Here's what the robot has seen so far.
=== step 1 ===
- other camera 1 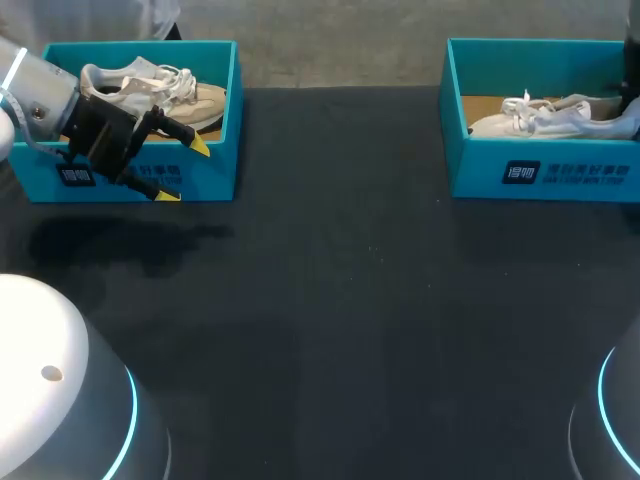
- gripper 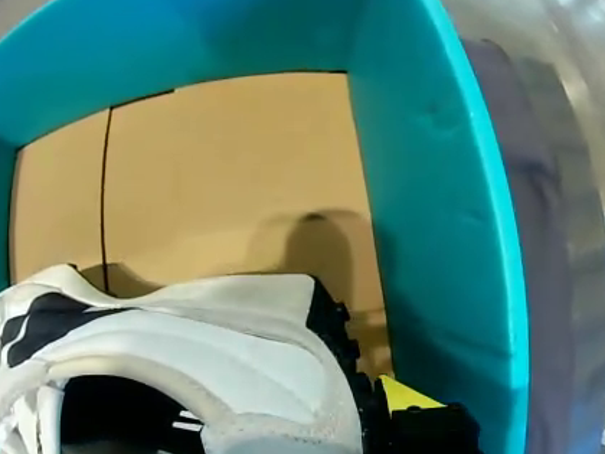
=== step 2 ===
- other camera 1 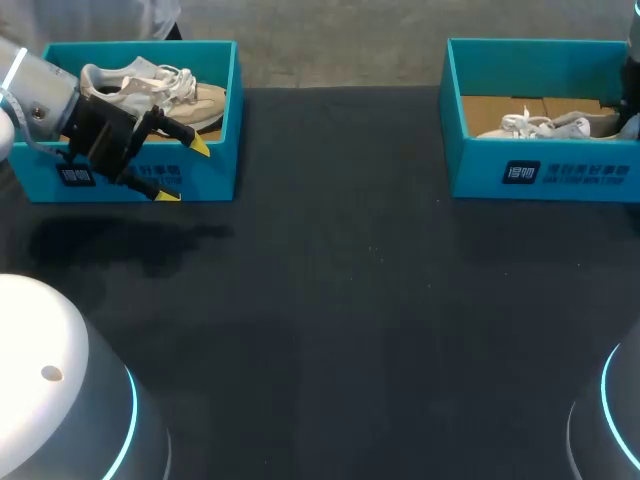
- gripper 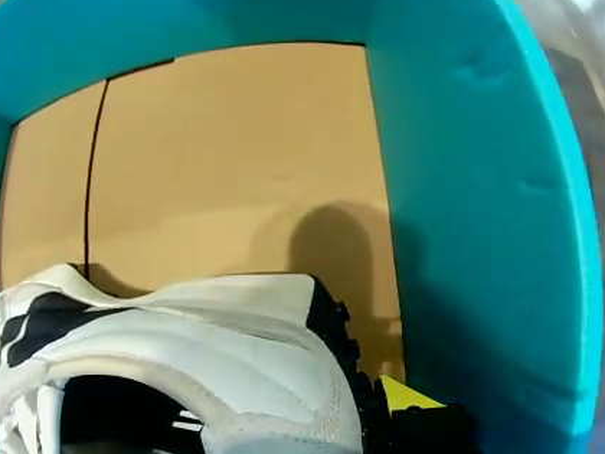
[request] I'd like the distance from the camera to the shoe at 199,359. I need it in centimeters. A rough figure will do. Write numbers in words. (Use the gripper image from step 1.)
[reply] seven centimetres
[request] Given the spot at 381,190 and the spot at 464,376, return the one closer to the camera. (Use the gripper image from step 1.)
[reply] the spot at 464,376
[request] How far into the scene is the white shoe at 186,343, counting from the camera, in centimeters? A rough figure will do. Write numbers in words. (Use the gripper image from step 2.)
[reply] seven centimetres
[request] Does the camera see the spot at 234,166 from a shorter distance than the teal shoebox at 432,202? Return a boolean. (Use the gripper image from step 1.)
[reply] false
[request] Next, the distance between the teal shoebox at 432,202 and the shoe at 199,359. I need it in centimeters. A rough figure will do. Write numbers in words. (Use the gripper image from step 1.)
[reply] eleven centimetres
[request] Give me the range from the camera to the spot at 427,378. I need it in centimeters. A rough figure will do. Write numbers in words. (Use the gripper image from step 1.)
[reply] fourteen centimetres
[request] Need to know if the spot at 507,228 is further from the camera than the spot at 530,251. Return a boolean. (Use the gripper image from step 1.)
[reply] false
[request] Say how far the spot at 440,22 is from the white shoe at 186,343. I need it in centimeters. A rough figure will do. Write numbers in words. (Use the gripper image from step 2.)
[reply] fourteen centimetres
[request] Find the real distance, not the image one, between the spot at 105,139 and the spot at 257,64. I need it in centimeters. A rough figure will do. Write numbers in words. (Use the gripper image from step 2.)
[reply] twelve centimetres
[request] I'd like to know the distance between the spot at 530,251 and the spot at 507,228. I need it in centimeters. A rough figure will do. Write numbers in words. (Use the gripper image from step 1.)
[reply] twenty centimetres
